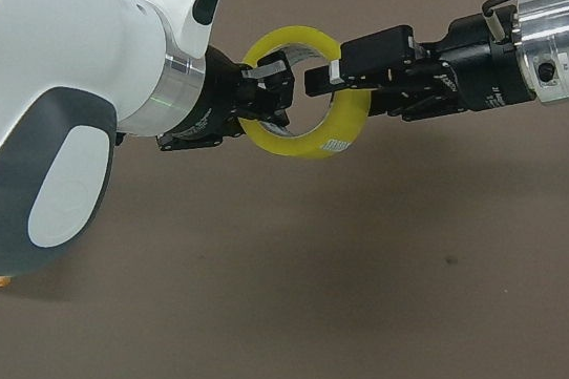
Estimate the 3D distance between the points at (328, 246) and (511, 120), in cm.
26.2
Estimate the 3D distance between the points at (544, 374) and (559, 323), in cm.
5.9
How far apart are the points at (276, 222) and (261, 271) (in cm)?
6.0
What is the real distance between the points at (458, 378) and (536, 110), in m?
0.323
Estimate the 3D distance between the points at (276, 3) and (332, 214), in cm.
26.0
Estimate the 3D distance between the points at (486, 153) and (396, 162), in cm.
10.7
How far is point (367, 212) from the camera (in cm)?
84.3
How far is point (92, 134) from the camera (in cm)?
39.1
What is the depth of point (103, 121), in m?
0.398
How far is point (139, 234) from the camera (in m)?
0.841
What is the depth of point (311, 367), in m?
0.822
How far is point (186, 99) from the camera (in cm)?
47.3
